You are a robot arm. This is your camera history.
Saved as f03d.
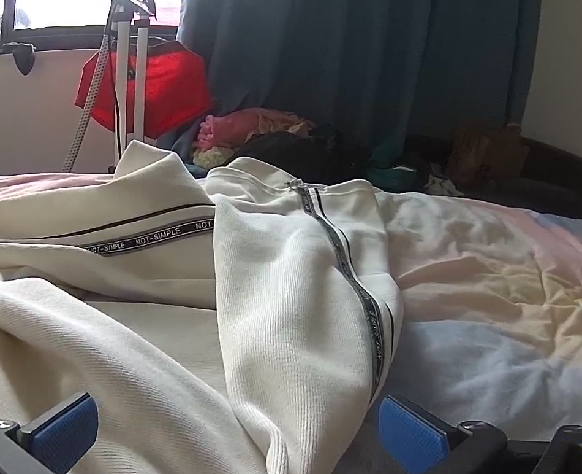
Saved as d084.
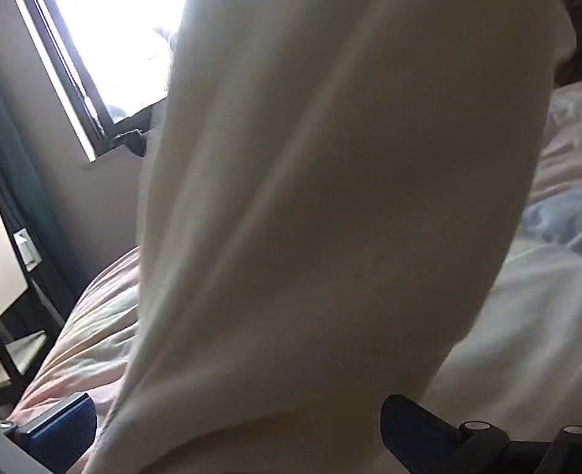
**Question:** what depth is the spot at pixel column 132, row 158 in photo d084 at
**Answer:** 181 cm.

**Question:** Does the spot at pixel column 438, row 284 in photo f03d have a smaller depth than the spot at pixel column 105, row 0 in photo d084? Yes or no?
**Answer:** Yes.

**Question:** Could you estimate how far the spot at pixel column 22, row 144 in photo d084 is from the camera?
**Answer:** 169 cm.

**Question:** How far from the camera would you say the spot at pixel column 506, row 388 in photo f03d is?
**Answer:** 31 cm.

